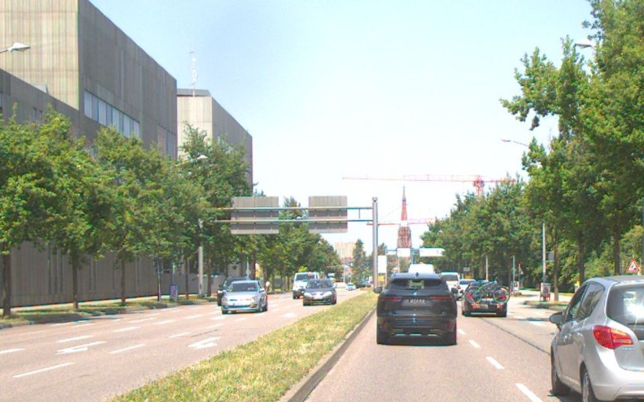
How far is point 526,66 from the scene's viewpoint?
40.1 metres

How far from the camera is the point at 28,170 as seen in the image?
49.2 meters

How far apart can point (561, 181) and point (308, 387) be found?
1712 inches

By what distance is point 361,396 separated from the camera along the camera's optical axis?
48.6ft

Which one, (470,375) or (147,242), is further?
(147,242)

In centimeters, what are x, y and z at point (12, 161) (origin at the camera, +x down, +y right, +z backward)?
(-147, -1255, -4736)

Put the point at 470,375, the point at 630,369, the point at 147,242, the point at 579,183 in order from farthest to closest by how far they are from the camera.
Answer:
the point at 147,242 → the point at 579,183 → the point at 470,375 → the point at 630,369

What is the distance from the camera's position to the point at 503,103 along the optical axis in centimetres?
4005

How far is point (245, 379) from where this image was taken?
14.1 metres

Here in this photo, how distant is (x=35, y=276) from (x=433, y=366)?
189 ft

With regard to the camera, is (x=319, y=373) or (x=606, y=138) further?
(x=606, y=138)

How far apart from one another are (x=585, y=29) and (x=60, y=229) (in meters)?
32.1

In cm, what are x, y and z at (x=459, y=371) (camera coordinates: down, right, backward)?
(274, 229, -1859)

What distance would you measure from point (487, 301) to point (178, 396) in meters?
33.7

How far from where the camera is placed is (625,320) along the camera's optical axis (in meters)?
11.5

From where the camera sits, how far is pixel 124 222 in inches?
2693

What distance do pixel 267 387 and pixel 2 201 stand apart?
120 feet

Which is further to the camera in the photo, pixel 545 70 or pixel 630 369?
pixel 545 70

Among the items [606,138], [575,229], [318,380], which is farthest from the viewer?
[575,229]

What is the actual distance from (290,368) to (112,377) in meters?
3.38

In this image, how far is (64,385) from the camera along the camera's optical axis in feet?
54.9

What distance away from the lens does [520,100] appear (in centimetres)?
3983

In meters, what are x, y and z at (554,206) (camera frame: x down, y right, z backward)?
(0.27, 12.20, -58.09)
